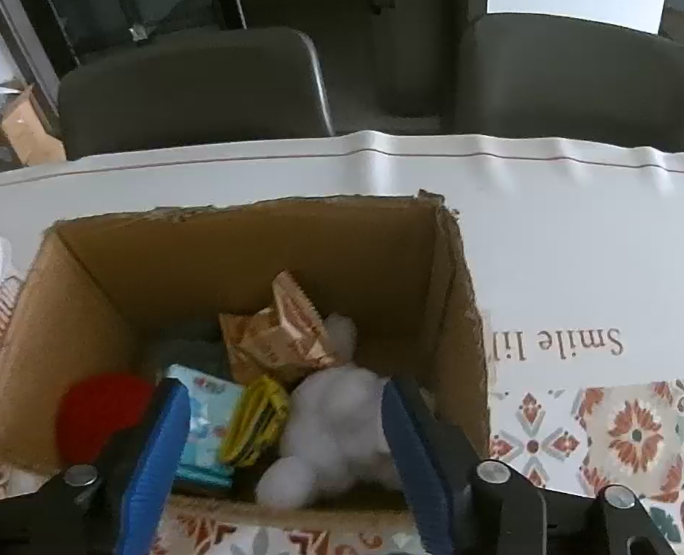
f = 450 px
Prompt: Tell me how far into the scene point (97, 212) sits, measured from the camera. Answer in a sentence.
Response: The distance from the camera to point (97, 212) is 46.4 centimetres.

Prompt: Tell me how far into the scene point (335, 44) sits, measured from the camera. Answer in a sentence.
Response: The distance from the camera to point (335, 44) is 205.3 centimetres.

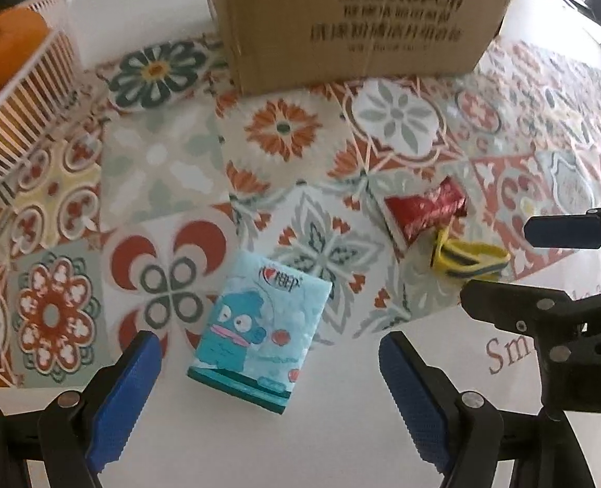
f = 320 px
Prompt: Tell me how far into the scene point (6, 287) sits, measured from the camera. Answer in a sentence.
Response: The distance from the camera to point (6, 287) is 16.4 centimetres.

Prompt: Tell me how far into the scene point (222, 130) sits, measured from the camera. Answer in a sentence.
Response: The distance from the camera to point (222, 130) is 21.5 centimetres.

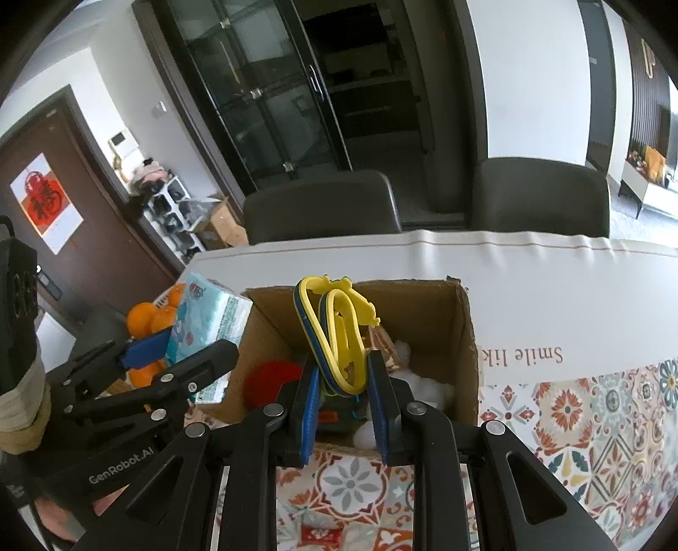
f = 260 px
Prompt: Tell me how far into the scene point (134, 282) sits, measured from the camera. Answer in a sentence.
Response: The distance from the camera to point (134, 282) is 151.8 centimetres.

Prompt: Tell me how far into the scene point (356, 87) sits, measured from the camera. Answer in a sentence.
Response: The distance from the camera to point (356, 87) is 224.8 centimetres.

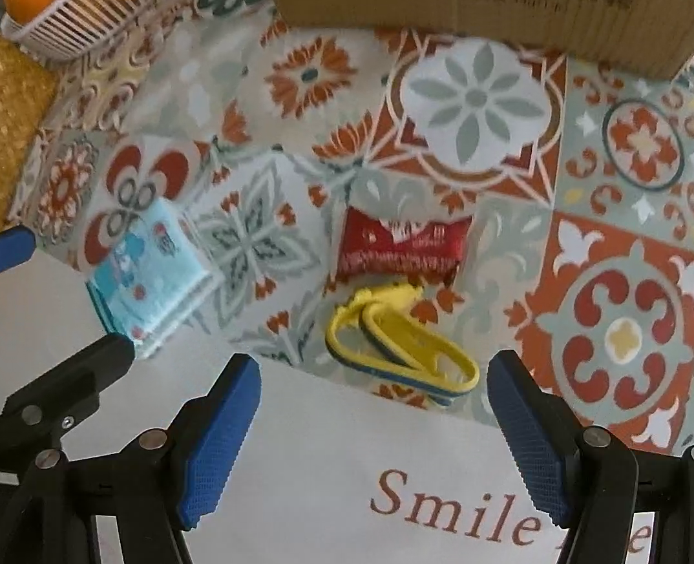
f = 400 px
Prompt: Tell me how far into the scene point (563, 418) sits, measured from the camera. Answer in a sentence.
Response: The distance from the camera to point (563, 418) is 7.9 centimetres.

Prompt: Tell me how far into the scene point (293, 0) sits, measured from the camera. Answer in a sentence.
Response: The distance from the camera to point (293, 0) is 17.7 centimetres.

